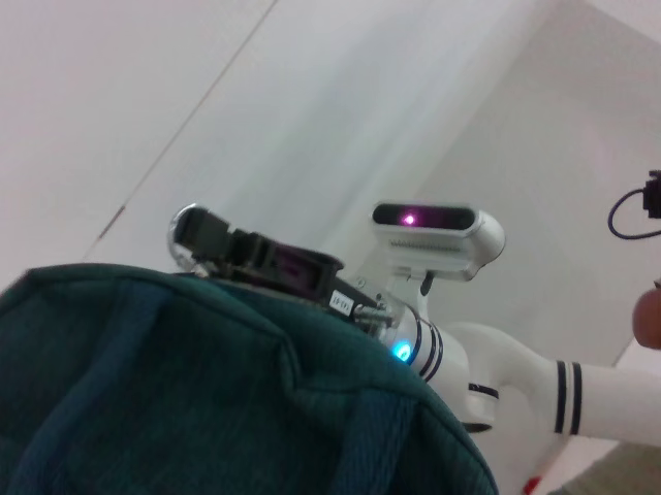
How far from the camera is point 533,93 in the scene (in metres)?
1.600

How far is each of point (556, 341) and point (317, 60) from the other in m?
1.115

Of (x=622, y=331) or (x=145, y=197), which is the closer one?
(x=145, y=197)

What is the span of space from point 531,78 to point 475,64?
370 mm

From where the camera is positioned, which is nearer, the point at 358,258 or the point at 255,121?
the point at 255,121

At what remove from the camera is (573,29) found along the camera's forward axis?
62.67 inches

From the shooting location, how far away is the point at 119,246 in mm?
699

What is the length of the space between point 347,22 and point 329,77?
79 mm

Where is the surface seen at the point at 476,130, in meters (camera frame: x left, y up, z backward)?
(-0.390, 0.306, -1.610)

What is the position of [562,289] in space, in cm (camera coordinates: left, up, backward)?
(-60.3, -10.0, -160.1)

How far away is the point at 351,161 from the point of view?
3.565 feet

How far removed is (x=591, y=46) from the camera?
5.213 ft

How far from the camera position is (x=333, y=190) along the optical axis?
1100mm

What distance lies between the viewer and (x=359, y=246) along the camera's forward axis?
1.456 m

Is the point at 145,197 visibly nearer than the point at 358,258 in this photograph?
Yes

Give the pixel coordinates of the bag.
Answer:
(187, 392)

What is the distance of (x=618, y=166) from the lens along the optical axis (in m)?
1.590

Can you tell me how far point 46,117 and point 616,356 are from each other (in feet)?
4.888
